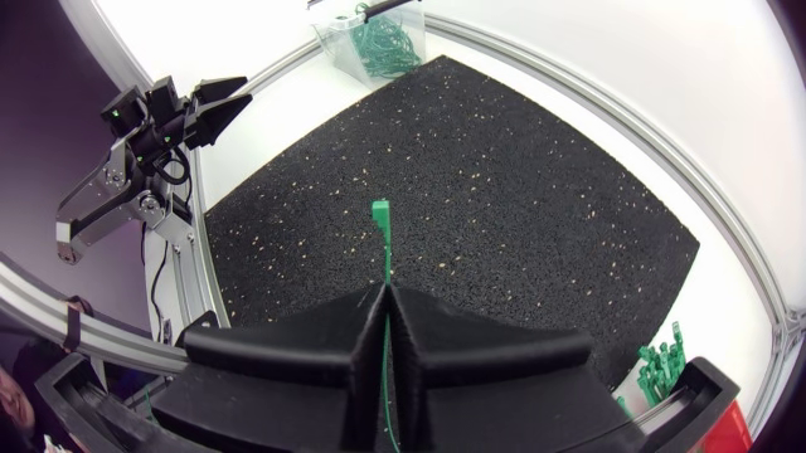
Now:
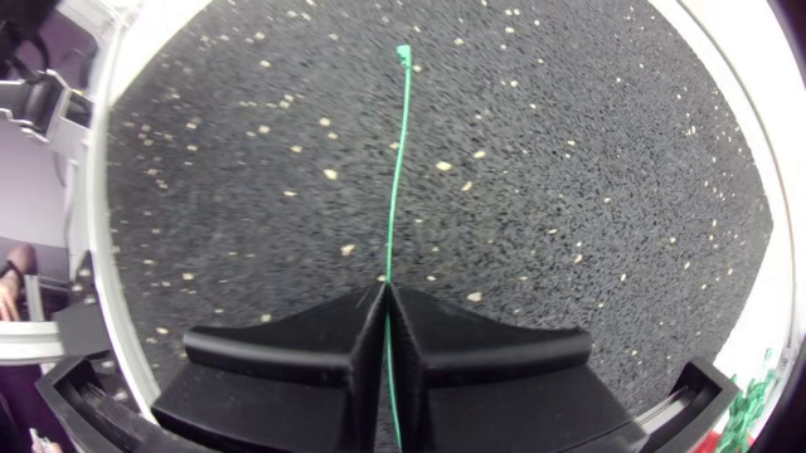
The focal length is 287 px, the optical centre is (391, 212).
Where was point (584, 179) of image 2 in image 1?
[510, 261]
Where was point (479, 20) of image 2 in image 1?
[458, 186]
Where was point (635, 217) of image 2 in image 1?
[543, 274]
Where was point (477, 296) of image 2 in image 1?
hidden
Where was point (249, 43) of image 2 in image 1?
[333, 196]
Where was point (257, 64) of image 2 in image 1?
[342, 212]
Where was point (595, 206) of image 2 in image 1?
[517, 273]
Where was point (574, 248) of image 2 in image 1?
[507, 293]
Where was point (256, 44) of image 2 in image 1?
[337, 198]
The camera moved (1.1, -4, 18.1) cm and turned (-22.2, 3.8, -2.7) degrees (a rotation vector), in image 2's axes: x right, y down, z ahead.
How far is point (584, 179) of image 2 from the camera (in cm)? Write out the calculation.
Match in image 1: (510, 261)
Lens distortion: too large to triangulate
Depth ≈ 12.8 cm
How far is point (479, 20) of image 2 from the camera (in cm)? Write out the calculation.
Match in image 1: (458, 186)
Lens distortion: too large to triangulate
Depth ≈ 15.5 cm
